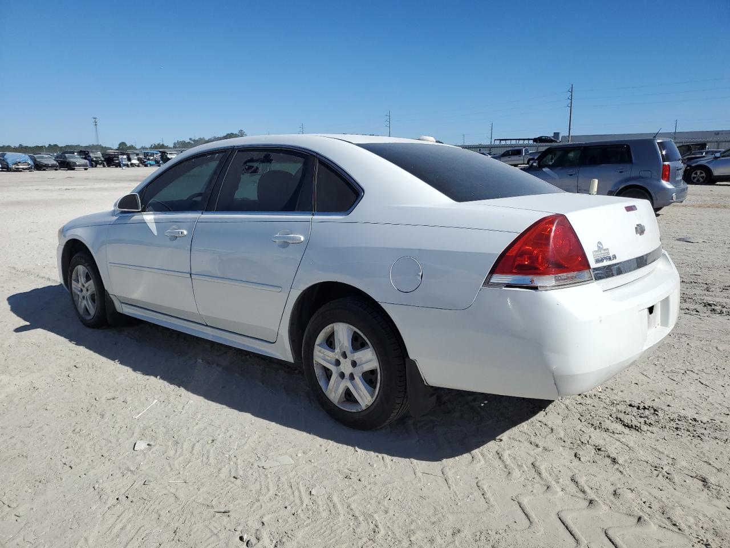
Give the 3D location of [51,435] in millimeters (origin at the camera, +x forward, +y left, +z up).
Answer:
(3316, 1805, -926)

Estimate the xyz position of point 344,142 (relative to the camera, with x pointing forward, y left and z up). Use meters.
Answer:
(3.53, 0.13, 0.80)

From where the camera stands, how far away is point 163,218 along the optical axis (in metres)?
4.29

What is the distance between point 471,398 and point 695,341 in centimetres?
209

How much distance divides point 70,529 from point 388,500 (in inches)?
54.7

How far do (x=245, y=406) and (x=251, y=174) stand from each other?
5.01 ft

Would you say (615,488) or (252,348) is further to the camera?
(252,348)

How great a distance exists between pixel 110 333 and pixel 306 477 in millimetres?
2999

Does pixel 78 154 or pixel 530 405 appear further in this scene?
pixel 78 154

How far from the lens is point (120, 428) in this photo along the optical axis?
3383 mm

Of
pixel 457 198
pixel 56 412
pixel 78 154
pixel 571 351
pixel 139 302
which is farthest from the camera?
pixel 78 154

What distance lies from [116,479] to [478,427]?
1932mm

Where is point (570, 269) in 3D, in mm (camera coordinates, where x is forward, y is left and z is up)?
(2598, -926, 19)

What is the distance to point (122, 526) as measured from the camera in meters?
2.50

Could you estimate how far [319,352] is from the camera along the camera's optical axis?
3.33 meters

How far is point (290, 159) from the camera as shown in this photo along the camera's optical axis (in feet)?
12.1

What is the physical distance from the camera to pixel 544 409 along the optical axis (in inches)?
137

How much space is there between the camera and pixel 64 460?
3.04 meters

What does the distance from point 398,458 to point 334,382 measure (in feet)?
1.84

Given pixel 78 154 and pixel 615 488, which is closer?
pixel 615 488

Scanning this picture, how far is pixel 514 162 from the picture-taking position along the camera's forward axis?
37.0 metres

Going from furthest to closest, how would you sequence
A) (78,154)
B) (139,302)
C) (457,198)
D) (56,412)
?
(78,154) → (139,302) → (56,412) → (457,198)

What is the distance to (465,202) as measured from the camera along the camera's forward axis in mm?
2975
